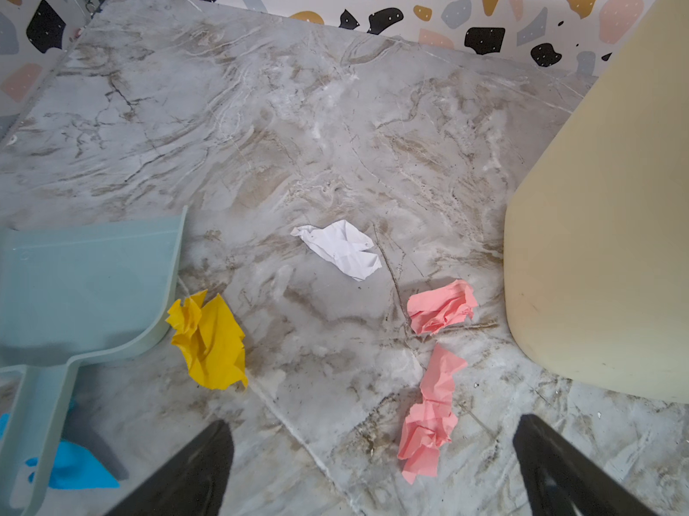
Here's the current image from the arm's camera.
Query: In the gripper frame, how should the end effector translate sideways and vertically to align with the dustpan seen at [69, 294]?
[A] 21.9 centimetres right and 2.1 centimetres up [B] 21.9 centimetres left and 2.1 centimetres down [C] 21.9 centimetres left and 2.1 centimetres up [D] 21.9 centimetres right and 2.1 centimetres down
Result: B
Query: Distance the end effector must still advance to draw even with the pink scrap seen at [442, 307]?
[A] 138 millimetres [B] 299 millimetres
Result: A
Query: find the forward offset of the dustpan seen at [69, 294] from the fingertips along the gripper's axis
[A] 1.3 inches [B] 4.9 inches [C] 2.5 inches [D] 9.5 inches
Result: B
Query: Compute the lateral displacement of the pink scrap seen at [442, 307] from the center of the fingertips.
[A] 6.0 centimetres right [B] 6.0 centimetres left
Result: A
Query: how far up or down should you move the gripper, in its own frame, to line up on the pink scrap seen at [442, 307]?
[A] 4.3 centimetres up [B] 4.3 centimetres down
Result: B
